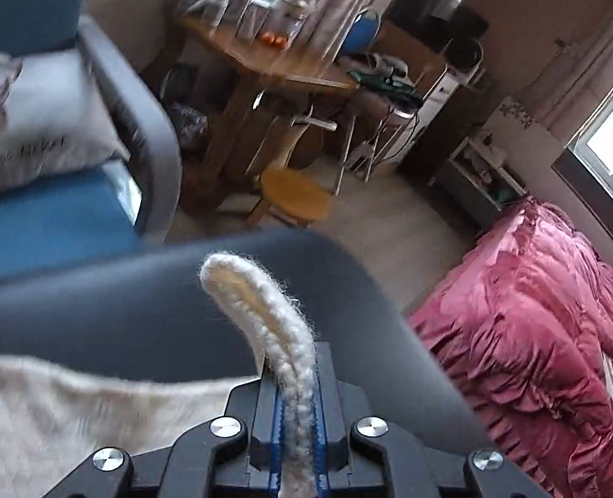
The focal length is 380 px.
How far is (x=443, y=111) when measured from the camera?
7.908 feet

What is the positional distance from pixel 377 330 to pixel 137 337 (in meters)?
0.31

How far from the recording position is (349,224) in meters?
1.67

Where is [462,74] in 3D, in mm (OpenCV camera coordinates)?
(959, -1060, 2002)

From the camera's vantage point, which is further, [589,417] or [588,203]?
[588,203]

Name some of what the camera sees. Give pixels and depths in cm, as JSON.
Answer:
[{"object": "wooden table", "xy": [268, 61], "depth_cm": 97.5}, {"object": "pink quilt", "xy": [563, 363], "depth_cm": 68.8}, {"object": "round stool", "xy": [293, 190], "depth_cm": 120.7}]

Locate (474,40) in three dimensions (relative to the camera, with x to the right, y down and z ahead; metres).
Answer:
(1.040, -1.275, 1.912)

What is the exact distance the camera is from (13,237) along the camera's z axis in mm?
492

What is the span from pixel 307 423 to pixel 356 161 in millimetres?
1621

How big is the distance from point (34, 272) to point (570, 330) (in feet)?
3.69

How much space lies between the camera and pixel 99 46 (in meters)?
0.66

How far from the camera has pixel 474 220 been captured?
7.723ft

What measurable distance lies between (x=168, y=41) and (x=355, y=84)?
2.206ft

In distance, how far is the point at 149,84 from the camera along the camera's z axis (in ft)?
3.87

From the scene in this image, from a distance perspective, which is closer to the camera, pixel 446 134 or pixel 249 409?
pixel 249 409

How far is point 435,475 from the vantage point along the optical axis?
0.07 m

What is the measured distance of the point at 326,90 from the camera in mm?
1105
